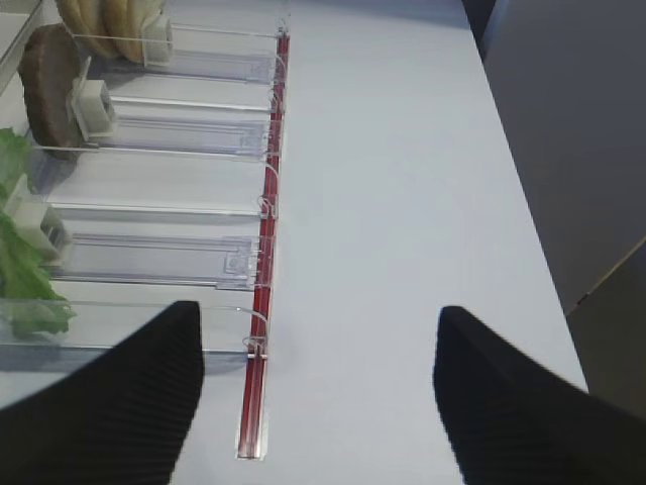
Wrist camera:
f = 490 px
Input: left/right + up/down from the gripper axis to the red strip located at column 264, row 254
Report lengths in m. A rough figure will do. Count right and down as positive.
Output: -0.04, 0.07
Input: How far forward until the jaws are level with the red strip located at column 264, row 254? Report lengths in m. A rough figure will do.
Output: 0.21
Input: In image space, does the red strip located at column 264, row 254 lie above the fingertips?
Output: yes
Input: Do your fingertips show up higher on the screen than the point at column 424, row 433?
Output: yes
